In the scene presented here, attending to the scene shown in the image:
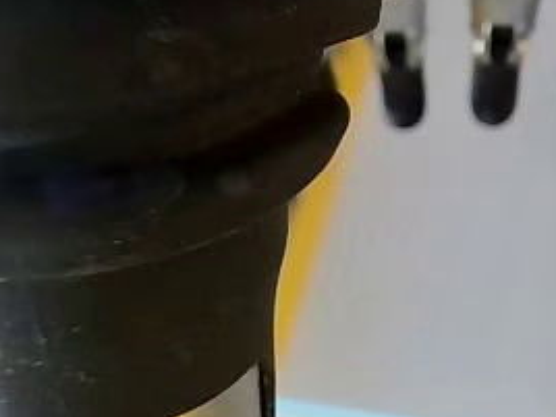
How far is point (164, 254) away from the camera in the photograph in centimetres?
6.9

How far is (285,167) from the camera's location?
7.2 centimetres

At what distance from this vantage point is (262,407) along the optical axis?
0.320 feet

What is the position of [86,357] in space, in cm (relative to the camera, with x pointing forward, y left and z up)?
(7.9, 2.1, -1.7)

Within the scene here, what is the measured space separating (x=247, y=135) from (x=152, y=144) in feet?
0.033

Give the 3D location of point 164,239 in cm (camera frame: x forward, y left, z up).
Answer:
(6.7, 1.1, -0.3)

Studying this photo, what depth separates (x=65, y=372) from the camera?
0.080 meters

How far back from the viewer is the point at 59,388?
81mm

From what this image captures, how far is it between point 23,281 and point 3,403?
0.84 inches

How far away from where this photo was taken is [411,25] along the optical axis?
0.151 m

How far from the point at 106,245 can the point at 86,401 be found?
2.7 centimetres

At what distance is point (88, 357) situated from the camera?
0.079m

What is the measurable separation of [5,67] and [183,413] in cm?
5.1

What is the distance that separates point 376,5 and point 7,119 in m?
0.042

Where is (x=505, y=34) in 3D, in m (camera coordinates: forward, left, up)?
(0.156, -0.060, 0.046)

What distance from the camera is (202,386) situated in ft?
0.283

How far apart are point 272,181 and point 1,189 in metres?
0.025

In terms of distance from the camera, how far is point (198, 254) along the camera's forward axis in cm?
7.5
